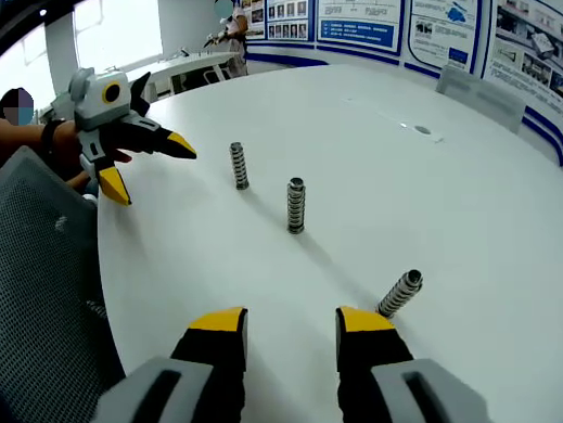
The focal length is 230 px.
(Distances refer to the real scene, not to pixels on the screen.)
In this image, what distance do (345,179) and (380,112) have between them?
30.4cm

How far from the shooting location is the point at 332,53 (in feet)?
7.36

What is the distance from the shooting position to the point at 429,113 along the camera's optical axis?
0.49 metres

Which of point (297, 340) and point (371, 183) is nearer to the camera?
point (297, 340)

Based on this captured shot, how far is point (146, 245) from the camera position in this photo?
0.21 meters

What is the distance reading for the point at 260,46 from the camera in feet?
10.52

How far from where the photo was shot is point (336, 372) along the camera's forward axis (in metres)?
0.13

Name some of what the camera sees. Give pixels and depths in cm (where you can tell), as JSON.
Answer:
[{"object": "leaning spring", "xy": [402, 293], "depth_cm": 12.4}, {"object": "mesh chair", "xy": [29, 293]}]

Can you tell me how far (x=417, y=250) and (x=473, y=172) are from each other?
0.802ft

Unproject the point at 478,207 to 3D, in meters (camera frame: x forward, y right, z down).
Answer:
(0.232, 0.275, -0.002)

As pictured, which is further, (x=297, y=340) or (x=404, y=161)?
(x=404, y=161)

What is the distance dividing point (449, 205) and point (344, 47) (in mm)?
2664

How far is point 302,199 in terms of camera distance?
0.19 meters

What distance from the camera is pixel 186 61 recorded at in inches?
70.38

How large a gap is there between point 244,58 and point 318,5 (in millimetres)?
1170

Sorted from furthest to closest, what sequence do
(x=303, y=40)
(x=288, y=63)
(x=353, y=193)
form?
(x=288, y=63) > (x=303, y=40) > (x=353, y=193)

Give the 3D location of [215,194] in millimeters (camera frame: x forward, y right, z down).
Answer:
(268, -80, -20)

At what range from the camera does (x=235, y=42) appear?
1985 mm
